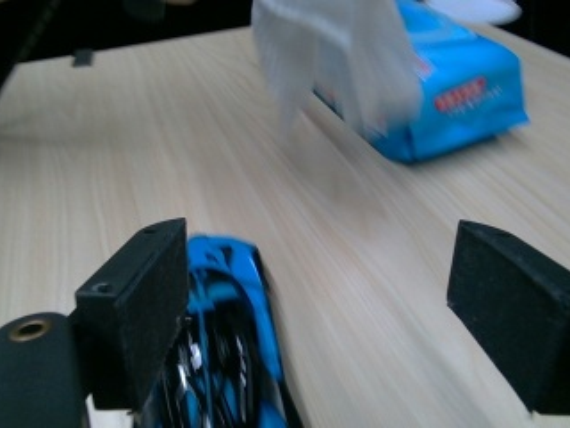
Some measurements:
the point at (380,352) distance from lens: 0.193 metres.
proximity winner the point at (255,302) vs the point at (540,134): The point at (255,302).
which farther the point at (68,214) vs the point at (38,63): The point at (38,63).
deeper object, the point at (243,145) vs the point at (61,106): The point at (61,106).
